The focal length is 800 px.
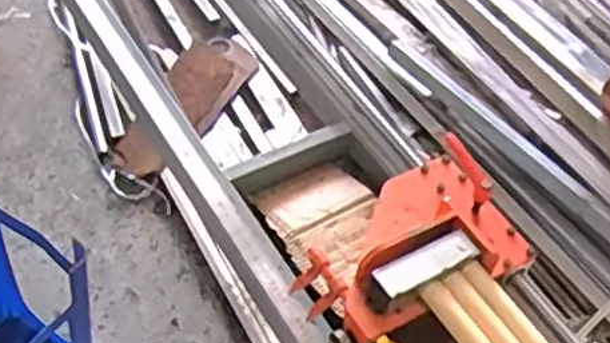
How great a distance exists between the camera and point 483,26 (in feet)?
7.537

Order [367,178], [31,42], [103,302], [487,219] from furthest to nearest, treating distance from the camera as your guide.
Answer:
[31,42] > [103,302] > [367,178] > [487,219]

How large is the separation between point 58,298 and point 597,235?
119.6cm

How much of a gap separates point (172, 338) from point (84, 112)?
2.569 feet

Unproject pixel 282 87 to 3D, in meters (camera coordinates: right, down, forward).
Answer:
(-0.064, -0.227, 2.202)

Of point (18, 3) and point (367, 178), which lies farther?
point (18, 3)

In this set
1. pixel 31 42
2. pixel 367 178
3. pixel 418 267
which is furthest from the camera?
pixel 31 42

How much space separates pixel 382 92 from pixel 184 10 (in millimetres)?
780

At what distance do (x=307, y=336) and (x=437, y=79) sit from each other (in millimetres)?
1306

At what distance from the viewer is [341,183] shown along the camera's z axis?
1169 millimetres

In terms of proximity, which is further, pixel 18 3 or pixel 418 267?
pixel 18 3

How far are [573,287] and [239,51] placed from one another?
1120 mm

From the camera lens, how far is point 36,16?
245.8 centimetres

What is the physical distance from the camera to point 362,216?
3.608 feet

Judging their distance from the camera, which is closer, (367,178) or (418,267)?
(418,267)

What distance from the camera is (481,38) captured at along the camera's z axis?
88.91 inches

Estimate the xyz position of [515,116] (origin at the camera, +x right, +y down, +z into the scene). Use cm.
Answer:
(51.1, -13.1, 201.9)

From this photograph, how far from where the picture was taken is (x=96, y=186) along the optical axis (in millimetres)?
1931

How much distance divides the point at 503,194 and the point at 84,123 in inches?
42.58

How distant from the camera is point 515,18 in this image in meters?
2.301

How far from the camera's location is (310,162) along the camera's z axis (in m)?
1.186

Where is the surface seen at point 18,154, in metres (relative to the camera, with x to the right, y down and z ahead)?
(-0.725, -0.045, 1.988)

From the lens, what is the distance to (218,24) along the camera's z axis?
2.487 metres
